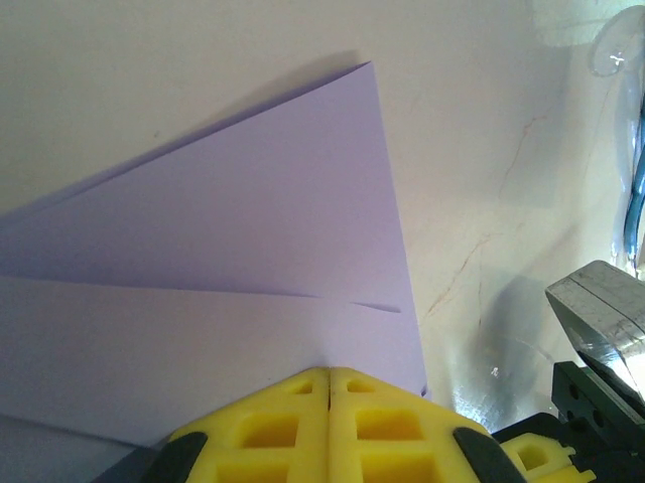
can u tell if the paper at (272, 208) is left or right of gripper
Relative to the gripper, the paper at (272, 208) is on the left.

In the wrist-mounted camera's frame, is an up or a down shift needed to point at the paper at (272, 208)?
To point right at the paper at (272, 208), the image-frame shift for the gripper is up.

